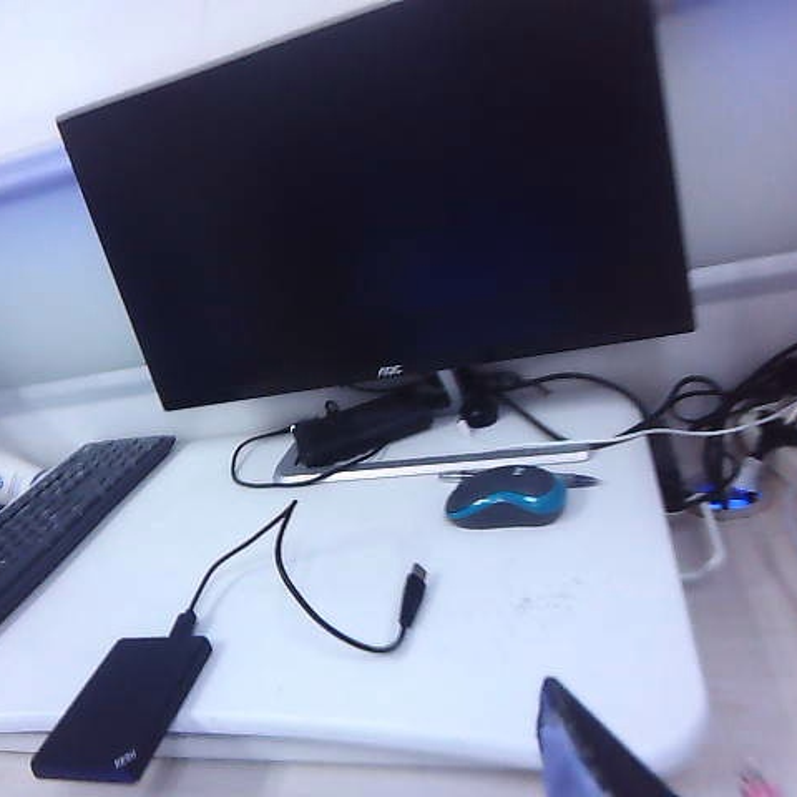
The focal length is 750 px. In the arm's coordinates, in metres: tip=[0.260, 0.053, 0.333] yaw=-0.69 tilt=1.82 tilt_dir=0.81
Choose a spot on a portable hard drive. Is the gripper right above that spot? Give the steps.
Portable hard drive: at (105, 738)
Spot straight below the gripper: below the picture
Offset right in the picture: about -0.201 m
Offset up in the picture: about 0.317 m
Picture right, in the arm's axes = (cos(yaw), sin(yaw)) = (cos(-0.69), sin(-0.69)) = (0.771, -0.637)
Picture up, in the arm's axes = (-sin(yaw), cos(yaw)) = (0.637, 0.771)
Move = offset right * picture right + offset up * picture up = -0.201 * (0.771, -0.637) + 0.317 * (0.637, 0.771) = (0.047, 0.372) m
Target = tip + move = (0.260, 0.053) + (0.047, 0.372) = (0.307, 0.425) m
Distance to move = sqrt(0.047^2 + 0.372^2) = 0.375 m
Lined up (within 0.02 m)? 0.375 >= 0.02, so no
